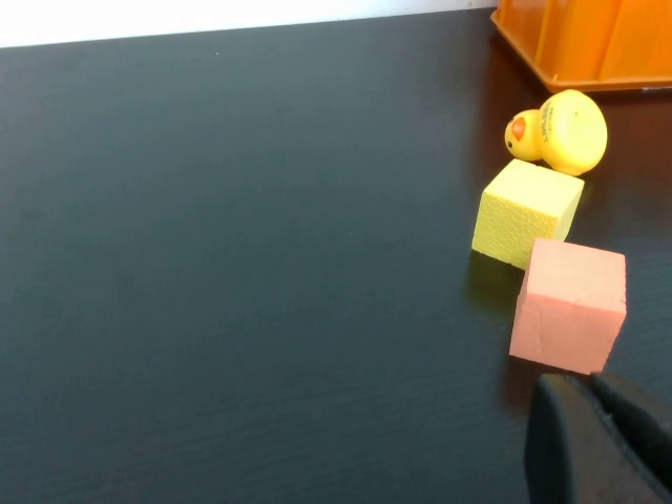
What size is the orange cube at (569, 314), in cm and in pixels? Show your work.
True size: about 4.7 cm
Edges: (557, 366), (585, 247)
Apparent size = sqrt((585 - 557)^2 + (366 - 247)^2) = 122 px
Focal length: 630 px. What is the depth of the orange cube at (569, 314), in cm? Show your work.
Distance from the camera = focal length * true size / apparent size = 630 * 4.7 / 122 = 24.3 cm
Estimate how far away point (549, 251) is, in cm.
24.4
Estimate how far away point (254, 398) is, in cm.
23.4
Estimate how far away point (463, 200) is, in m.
0.327
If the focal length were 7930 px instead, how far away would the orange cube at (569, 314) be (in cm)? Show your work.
Distance from the camera = focal length * true size / apparent size = 7930 * 4.7 / 122 = 305.5 cm
